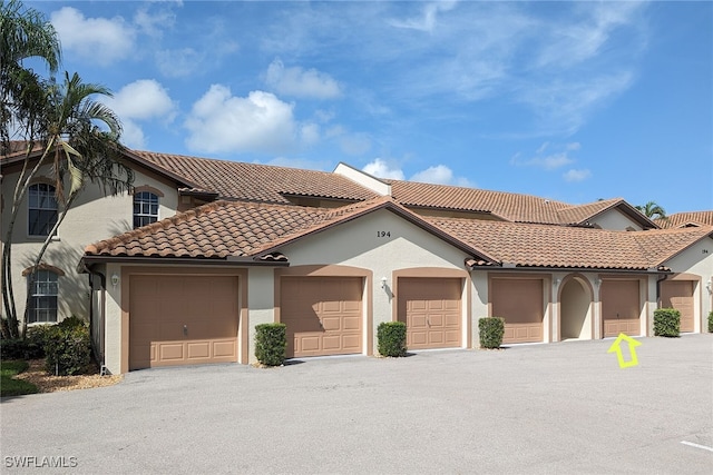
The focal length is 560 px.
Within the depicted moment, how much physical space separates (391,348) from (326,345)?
1.82 meters

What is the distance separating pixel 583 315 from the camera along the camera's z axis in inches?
844

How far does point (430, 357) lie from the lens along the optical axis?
15969mm

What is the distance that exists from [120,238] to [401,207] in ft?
25.7

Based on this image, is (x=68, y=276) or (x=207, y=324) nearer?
(x=207, y=324)

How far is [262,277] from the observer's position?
48.3 feet

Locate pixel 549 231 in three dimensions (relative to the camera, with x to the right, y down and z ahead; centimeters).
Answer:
(808, -23, 2353)

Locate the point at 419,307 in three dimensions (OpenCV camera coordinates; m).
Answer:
(1.96, 2.18, 17.48)

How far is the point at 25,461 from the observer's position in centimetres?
684

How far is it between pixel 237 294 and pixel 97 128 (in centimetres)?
608

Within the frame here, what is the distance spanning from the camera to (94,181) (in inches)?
677

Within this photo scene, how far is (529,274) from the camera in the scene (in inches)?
776

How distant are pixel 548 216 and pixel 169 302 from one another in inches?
963

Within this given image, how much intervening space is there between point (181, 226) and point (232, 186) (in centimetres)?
739

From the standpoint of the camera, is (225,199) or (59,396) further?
(225,199)

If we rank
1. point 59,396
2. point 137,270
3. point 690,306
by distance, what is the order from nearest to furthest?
point 59,396
point 137,270
point 690,306

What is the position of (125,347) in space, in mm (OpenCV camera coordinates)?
(-5365, 2559, 13062)

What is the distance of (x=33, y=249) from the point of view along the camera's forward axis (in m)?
17.5

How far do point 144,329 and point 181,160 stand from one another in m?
12.2

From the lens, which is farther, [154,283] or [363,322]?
[363,322]

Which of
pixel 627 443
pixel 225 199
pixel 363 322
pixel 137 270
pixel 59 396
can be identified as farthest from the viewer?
pixel 225 199

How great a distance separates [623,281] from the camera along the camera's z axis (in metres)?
22.5

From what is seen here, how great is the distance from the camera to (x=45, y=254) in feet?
57.7
